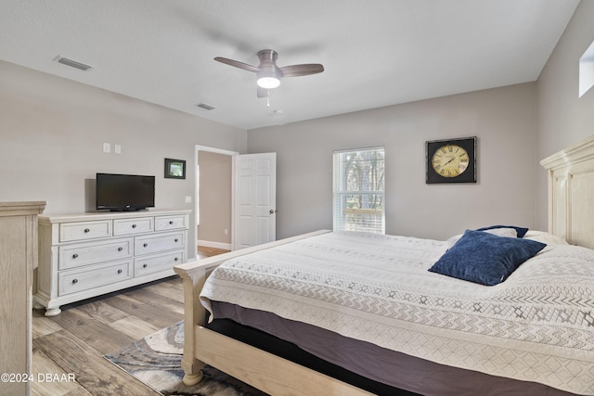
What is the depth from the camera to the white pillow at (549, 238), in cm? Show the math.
Opposite edges: (526, 232), (568, 244)
Real size across the line of sight ≈ 27.6 cm
Apparent size = √((568 − 526)² + (244 − 232)²) = 44 px
Focal length ≈ 270 px
Distance = focal length × real size / apparent size = 270 × 27.6 / 44 = 169.4 cm
